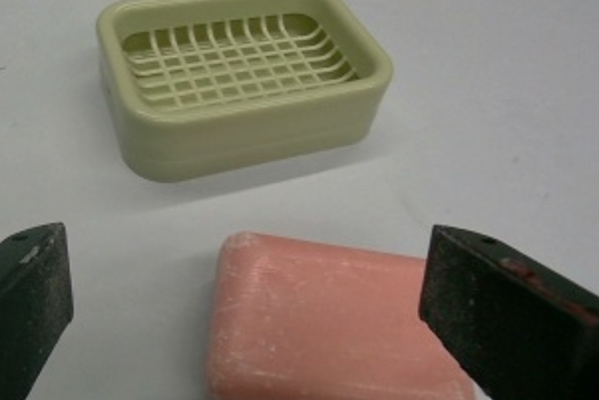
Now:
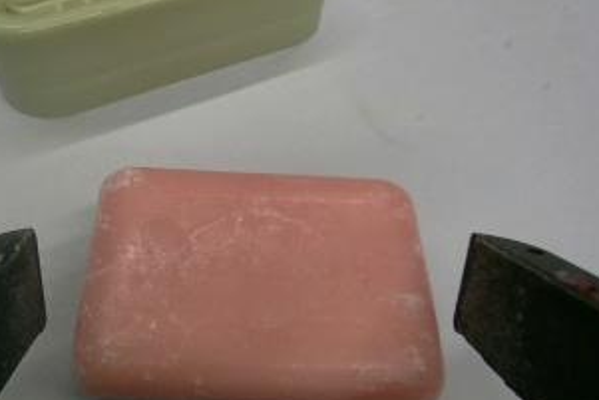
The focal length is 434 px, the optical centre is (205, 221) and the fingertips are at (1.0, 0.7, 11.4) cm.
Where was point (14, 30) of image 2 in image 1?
[153, 119]
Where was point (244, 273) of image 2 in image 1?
[335, 317]
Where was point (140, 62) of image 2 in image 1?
[236, 149]
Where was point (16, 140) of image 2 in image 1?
[134, 196]
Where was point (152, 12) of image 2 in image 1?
[253, 116]
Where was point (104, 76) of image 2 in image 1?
[208, 156]
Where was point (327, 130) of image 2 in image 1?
[377, 214]
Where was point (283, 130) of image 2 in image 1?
[344, 211]
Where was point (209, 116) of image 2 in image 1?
[287, 194]
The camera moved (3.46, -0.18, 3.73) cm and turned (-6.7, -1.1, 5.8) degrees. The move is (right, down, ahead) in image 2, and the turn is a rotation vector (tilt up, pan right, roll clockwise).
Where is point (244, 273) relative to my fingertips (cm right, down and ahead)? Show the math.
In image 1: (335, 317)
Lens distortion: small
Without the rotation = (335, 317) rotated by (6.7, 1.1, -5.8) degrees = (348, 252)
Parallax in x = 348 − 244 = 104 px
Pixels from centre = 348 − 205 = 143 px
Depth = (focal length × move right − pixels from centre × move ahead) ÷ parallax = (434 × 3.46 − 143 × 3.73) ÷ 104 = (1501.64 − 533.39) ÷ 104 = 968.25 ÷ 104 = 9.3 cm
Right of the camera = (x − centre x) × depth ÷ focal length = (244 − 205) × 9.3 ÷ 434 = 0.8 cm
Down from the camera = (y − centre y) × depth ÷ focal length = (273 − 221) × 9.3 ÷ 434 = 1.1 cm
Offset = (right, down, depth) − fingertips = (0.8, 1.1, 9.3) − (1.0, 0.7, 11.4) = (-0.2, 0.4, -2.1) cm
Between the fingers? yes
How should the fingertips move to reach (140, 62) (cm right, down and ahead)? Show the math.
In image 1: (236, 149)
Lens distortion: small
Without the rotation = (236, 149) rotated by (6.7, 1.1, -5.8) degrees = (235, 92)
Parallax in x = 235 − 140 = 95 px
Pixels from centre = 235 − 205 = 30 px
Depth = (focal length × move right − pixels from centre × move ahead) ÷ parallax = (434 × 3.46 − 30 × 3.73) ÷ 95 = (1501.64 − 111.9) ÷ 95 = 1389.74 ÷ 95 = 14.6 cm
Right of the camera = (x − centre x) × depth ÷ focal length = (140 − 205) × 14.6 ÷ 434 = -2.2 cm
Down from the camera = (y − centre y) × depth ÷ focal length = (62 − 221) × 14.6 ÷ 434 = -5.3 cm
Offset = (right, down, depth) − fingertips = (-2.2, -5.3, 14.6) − (1.0, 0.7, 11.4) = (-3.2, -6.0, 3.2) cm
Between the fingers? no
